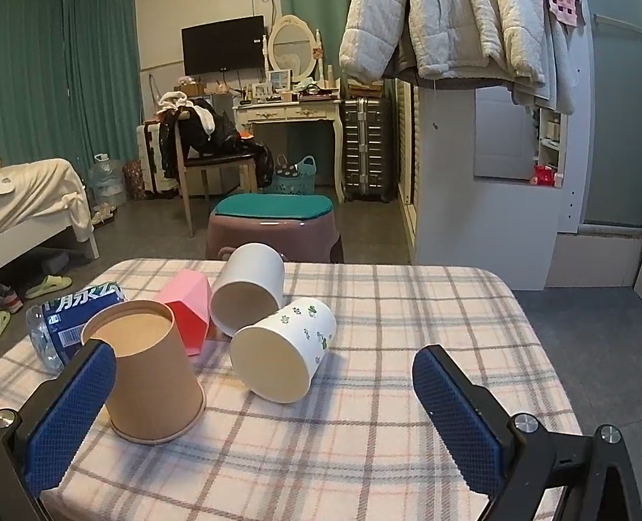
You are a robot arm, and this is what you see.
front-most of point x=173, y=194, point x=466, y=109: point x=466, y=109
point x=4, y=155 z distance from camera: 212 centimetres
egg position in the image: egg not found
